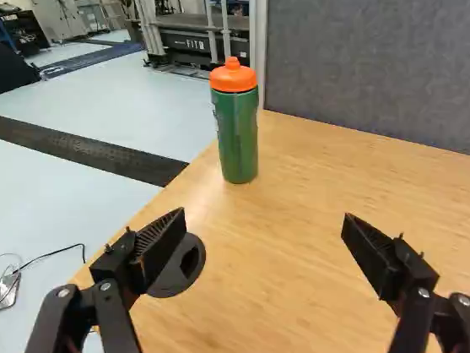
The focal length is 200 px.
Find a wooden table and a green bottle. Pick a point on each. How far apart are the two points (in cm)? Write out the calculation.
Wooden table: pixel (323, 188), depth ≈ 41.2 cm
Green bottle: pixel (237, 136), depth ≈ 33.1 cm
Gap across the image ≈ 19.1 cm
Depth gap = 41.2 - 33.1 = 8.1 cm
Straight-line distance = sqrt(gap across the image^2 + depth gap^2) = sqrt(19.1^2 + 8.1^2) = 20.7 cm
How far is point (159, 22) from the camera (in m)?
2.46
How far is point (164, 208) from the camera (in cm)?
36.5
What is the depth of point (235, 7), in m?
4.49
